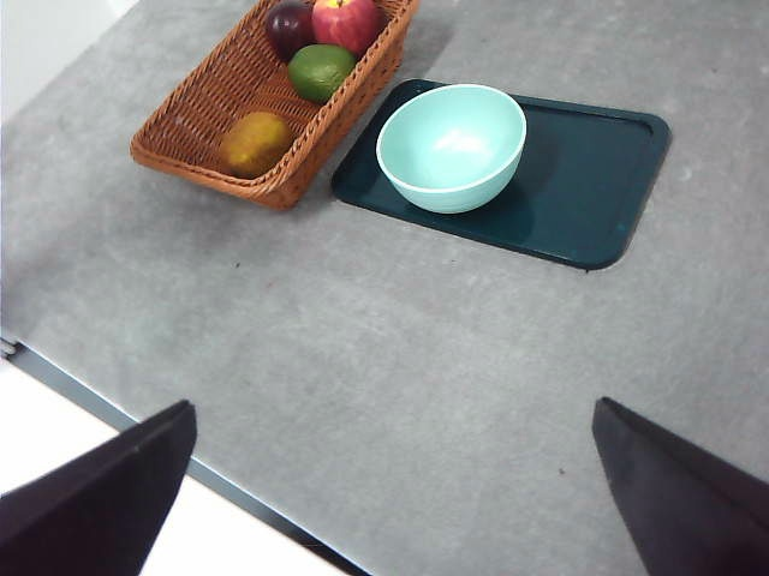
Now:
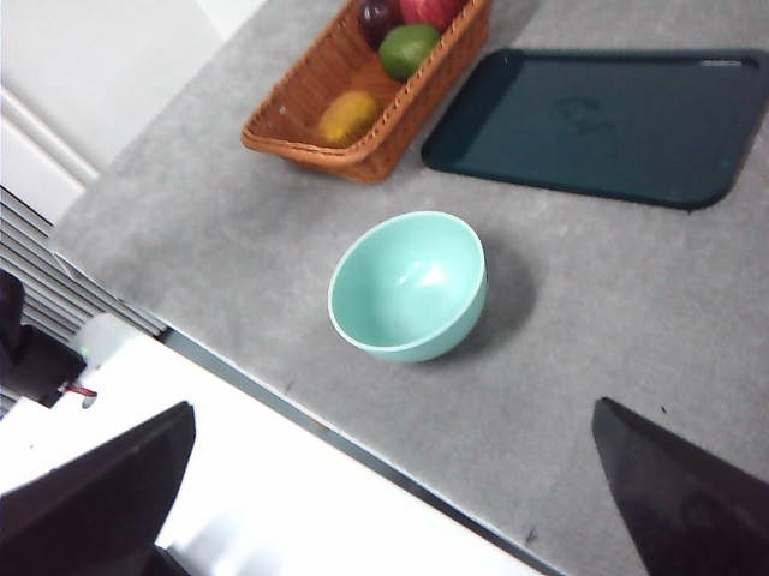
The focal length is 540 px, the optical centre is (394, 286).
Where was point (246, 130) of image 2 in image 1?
[138, 143]
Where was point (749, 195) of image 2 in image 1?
[639, 258]
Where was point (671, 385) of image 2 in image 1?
[568, 447]
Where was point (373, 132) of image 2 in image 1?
[281, 164]
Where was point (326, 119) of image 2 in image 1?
[229, 139]
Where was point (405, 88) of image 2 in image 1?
[317, 117]
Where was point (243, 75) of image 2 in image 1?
[133, 66]
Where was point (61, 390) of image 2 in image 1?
out of view
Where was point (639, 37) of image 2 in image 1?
[546, 85]
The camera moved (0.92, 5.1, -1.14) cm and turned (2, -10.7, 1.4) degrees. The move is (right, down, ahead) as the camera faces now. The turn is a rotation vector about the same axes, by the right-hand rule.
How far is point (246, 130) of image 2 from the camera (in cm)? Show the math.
Match in image 1: (138, 143)
Lens distortion: small
Corrected for the turn = (138, 143) rotated by (-2, 10.7, -1.4) degrees = (251, 176)
Parallax in y = 176 - 130 = 46 px
Pixels from centre = 176 - 286 = -110 px
Depth = (focal length · move down - pixels from centre · move ahead) / parallax = (540 · 5.1 - (-110) · (-1.14)) / 46 = (2754 - 125.4) / 46 = 2628.6 / 46 = 57.1 cm
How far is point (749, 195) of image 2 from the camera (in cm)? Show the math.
Match in image 1: (639, 258)
Lens distortion: small
Corrected for the turn = (639, 258) rotated by (-2, 10.7, -1.4) degrees = (772, 267)
Parallax in y = 267 - 195 = 72 px
Pixels from centre = 267 - 286 = -19 px
Depth = (focal length · move down - pixels from centre · move ahead) / parallax = (540 · 5.1 - (-19) · (-1.14)) / 72 = (2754 - 21.66) / 72 = 2732.34 / 72 = 37.9 cm
